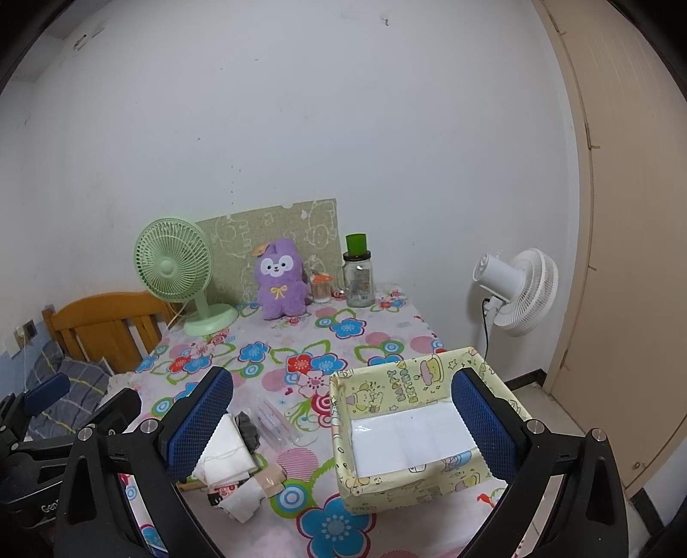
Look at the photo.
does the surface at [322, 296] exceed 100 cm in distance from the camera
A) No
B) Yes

A)

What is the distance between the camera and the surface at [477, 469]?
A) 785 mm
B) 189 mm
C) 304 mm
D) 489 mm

B)

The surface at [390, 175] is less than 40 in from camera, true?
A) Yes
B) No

A)

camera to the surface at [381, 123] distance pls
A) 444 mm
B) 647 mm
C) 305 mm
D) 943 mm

B)

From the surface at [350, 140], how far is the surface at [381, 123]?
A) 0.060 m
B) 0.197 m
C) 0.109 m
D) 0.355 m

C)

